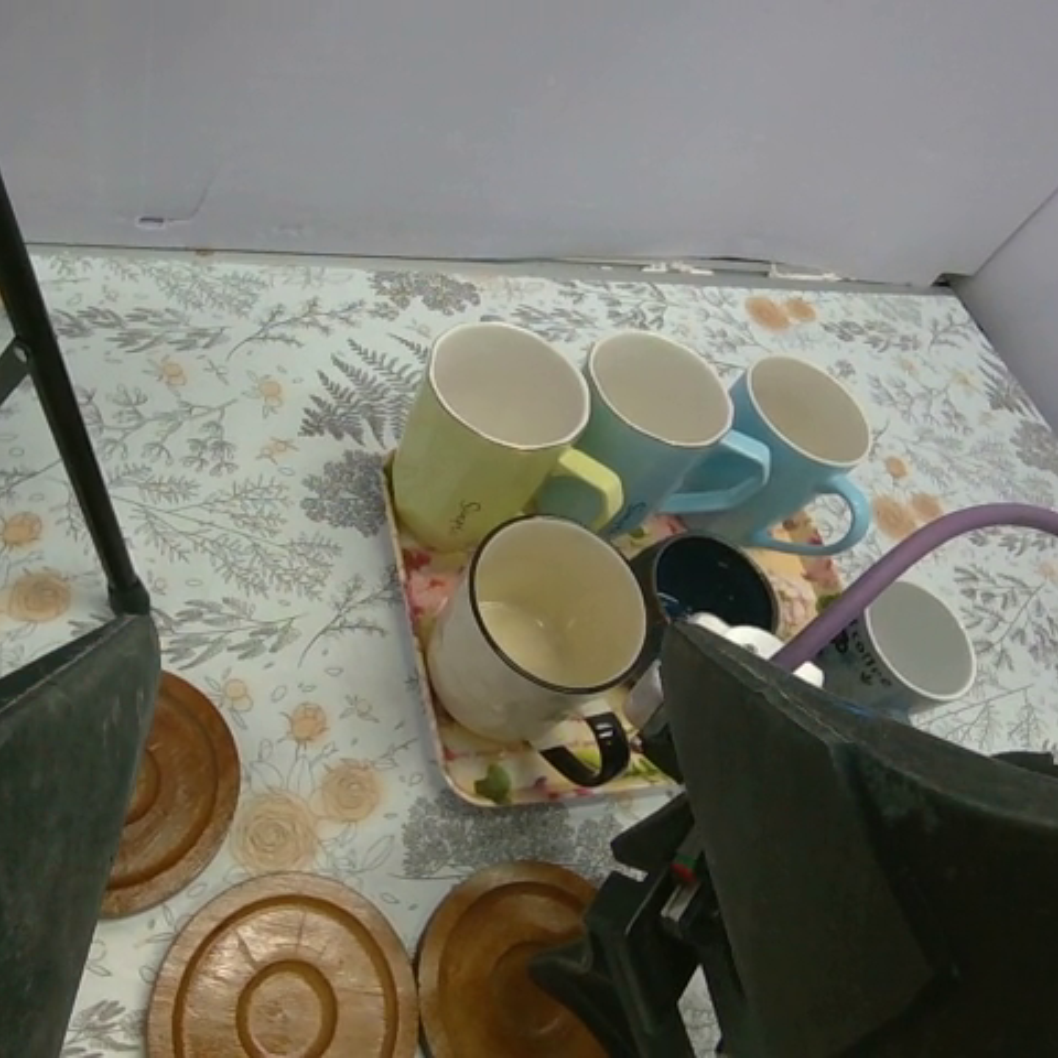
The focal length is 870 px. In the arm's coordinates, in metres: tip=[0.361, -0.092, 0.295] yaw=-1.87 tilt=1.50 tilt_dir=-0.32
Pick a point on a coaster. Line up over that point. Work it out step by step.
Coaster: pixel (287, 968)
Going straight down, the gripper lands at: (229, 934)
Error right in the image ≈ 0.025 m
Error up in the image ≈ -0.011 m
Image right, in the arm's axes = (cos(yaw), sin(yaw)) = (cos(-1.87), sin(-1.87)) = (-0.295, -0.956)
Image up, in the arm's axes = (-sin(yaw), cos(yaw)) = (0.956, -0.295)
Move = error right * image right + error up * image up = 0.025 * (-0.295, -0.956) + (-0.011) * (0.956, -0.295) = (-0.018, -0.021) m
New position = tip + move = (0.361, -0.092) + (-0.018, -0.021) = (0.343, -0.113) m
Length of the move = sqrt((-0.018)^2 + (-0.021)^2) = 0.028 m
Lined up to begin with (within 0.02 m)? 0.028 >= 0.02, so no
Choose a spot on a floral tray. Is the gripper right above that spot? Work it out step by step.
Floral tray: pixel (488, 772)
Going straight down, the gripper lands at: (229, 934)
Error right in the image ≈ 0.118 m
Error up in the image ≈ 0.083 m
Image right, in the arm's axes = (cos(yaw), sin(yaw)) = (cos(-1.87), sin(-1.87)) = (-0.295, -0.956)
Image up, in the arm's axes = (-sin(yaw), cos(yaw)) = (0.956, -0.295)
Move = error right * image right + error up * image up = 0.118 * (-0.295, -0.956) + 0.083 * (0.956, -0.295) = (0.045, -0.137) m
New position = tip + move = (0.361, -0.092) + (0.045, -0.137) = (0.406, -0.229) m
Length of the move = sqrt(0.045^2 + (-0.137)^2) = 0.144 m
Lined up (within 0.02 m)? 0.144 >= 0.02, so no
